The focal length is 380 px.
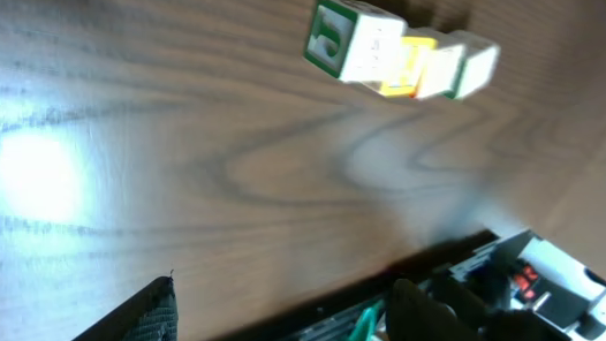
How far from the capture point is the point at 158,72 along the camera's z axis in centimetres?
14.6

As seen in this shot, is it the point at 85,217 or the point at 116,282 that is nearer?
the point at 85,217

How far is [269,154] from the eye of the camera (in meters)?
0.212

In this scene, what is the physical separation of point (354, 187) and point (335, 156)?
0.047m

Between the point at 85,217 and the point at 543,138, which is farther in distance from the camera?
the point at 543,138

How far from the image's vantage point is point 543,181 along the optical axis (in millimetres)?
676

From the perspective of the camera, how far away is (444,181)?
39.6 centimetres

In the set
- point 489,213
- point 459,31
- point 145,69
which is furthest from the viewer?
point 489,213

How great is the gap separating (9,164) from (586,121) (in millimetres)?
752

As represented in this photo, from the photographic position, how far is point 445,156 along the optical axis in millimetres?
362

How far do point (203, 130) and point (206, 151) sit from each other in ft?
0.041

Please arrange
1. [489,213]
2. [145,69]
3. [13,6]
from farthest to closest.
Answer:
1. [489,213]
2. [145,69]
3. [13,6]

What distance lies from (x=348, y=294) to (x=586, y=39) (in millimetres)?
377

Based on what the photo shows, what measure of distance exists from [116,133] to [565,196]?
92.3cm

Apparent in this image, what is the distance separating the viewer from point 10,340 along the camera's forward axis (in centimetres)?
17.4

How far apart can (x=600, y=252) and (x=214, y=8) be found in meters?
0.944

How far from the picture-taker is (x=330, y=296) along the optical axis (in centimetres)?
38.4

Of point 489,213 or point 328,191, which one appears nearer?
point 328,191

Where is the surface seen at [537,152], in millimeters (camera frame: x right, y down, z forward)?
(334, -26, 548)

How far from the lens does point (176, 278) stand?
0.730 ft

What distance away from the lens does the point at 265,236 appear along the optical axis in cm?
25.5

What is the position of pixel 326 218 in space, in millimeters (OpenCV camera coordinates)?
(18, 37, 291)

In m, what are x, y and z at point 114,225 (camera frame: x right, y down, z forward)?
(-0.090, 0.026, 0.174)
